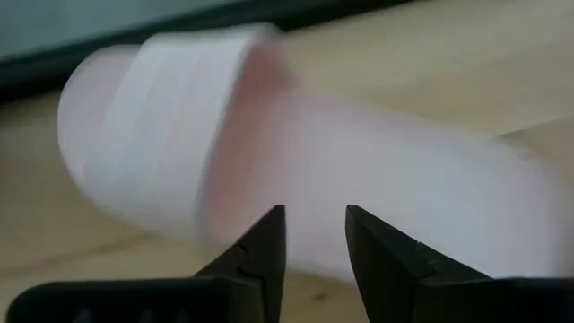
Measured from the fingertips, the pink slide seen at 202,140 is 5.0 cm away.
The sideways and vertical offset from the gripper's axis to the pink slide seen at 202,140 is 4.2 cm to the left and 2.8 cm up.
